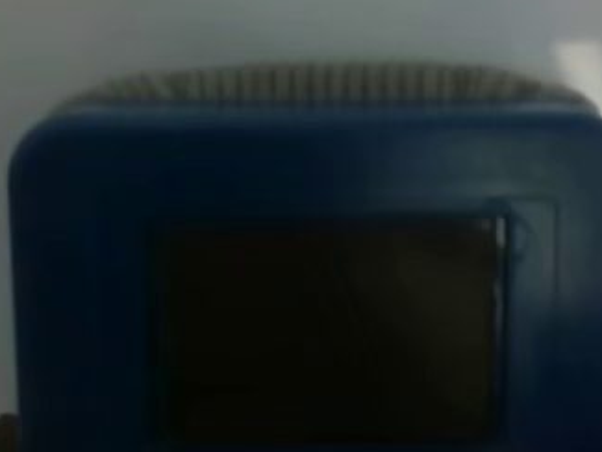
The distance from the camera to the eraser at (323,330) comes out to 9.7 cm.
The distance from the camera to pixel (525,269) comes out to 9.6 cm.
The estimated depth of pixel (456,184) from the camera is 9.4 cm.
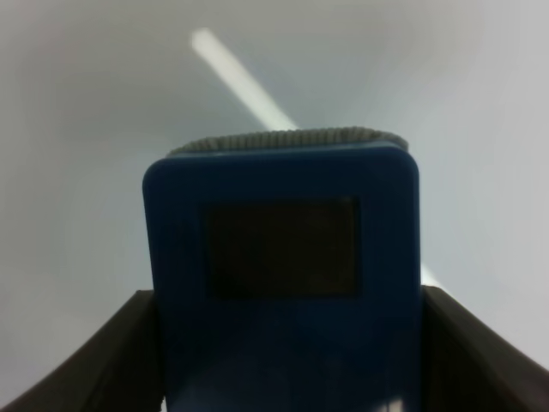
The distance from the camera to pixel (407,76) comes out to 20.1 cm.
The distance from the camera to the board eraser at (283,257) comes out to 10.1 cm.
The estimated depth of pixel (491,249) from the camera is 20.6 cm.
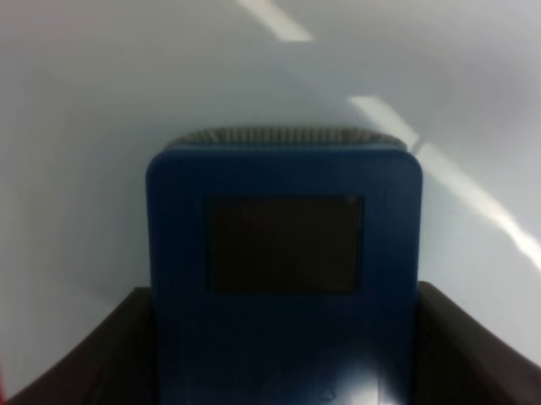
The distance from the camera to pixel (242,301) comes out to 10.6 cm.
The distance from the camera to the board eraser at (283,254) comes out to 10.5 cm.
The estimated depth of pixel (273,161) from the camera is 10.1 cm.
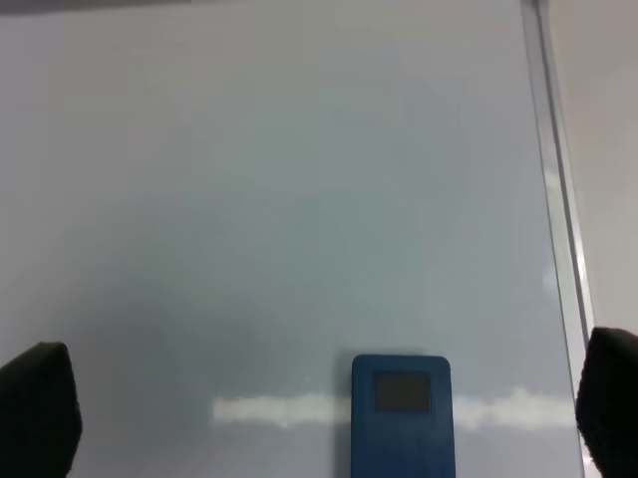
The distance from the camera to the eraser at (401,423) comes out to 32.2 cm.
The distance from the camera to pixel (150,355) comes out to 37.6 cm.
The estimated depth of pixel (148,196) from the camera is 42.6 cm.
